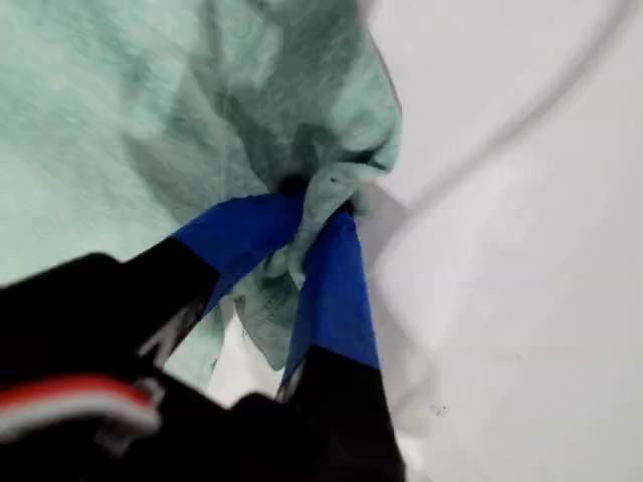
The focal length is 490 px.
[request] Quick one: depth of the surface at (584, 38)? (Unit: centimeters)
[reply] 13.1
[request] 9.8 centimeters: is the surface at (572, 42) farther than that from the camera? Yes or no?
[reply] Yes.
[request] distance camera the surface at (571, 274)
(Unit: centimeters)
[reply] 17.7
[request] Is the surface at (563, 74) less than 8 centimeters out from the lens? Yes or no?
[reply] No.
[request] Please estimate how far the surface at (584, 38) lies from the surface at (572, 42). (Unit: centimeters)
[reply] 0.3
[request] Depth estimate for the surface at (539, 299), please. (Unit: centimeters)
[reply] 18.6
